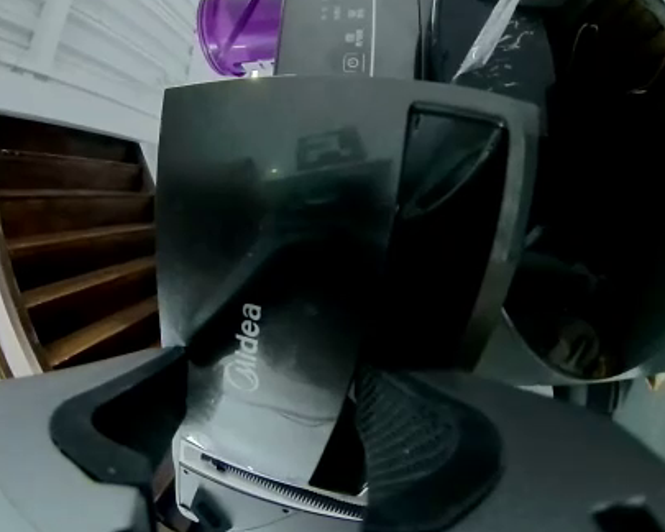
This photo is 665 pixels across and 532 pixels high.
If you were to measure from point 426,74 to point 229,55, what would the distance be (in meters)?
0.312

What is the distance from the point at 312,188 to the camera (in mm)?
65

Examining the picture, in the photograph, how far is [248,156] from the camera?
0.065 meters

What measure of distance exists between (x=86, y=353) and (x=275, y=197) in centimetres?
141.1

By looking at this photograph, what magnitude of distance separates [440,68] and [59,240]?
1.581 metres

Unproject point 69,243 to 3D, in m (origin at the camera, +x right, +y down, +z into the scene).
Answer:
(-1.348, -0.073, 0.847)

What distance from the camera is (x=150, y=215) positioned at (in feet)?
5.207

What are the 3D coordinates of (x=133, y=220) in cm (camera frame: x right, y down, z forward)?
(-144.5, -30.5, 143.3)

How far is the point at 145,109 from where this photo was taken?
133.6cm

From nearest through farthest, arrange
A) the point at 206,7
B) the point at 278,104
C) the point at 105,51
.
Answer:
the point at 278,104 < the point at 206,7 < the point at 105,51

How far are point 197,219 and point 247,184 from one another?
0.86 inches

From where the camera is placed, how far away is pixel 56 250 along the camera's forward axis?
0.774 meters

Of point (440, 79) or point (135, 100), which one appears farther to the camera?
point (135, 100)

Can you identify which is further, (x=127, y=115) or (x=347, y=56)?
(x=127, y=115)

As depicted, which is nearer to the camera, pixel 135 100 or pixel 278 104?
pixel 278 104

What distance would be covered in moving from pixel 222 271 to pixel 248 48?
397mm

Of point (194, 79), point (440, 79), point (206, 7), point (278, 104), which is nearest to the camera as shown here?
point (278, 104)

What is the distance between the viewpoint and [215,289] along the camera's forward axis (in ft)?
0.255

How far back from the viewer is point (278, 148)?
0.063 m

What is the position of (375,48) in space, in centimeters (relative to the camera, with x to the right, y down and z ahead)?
(4.8, -18.8, 17.5)

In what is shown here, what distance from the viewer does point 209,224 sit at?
7.2cm

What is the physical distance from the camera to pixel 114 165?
123.7 centimetres

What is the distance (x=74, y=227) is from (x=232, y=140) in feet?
5.534
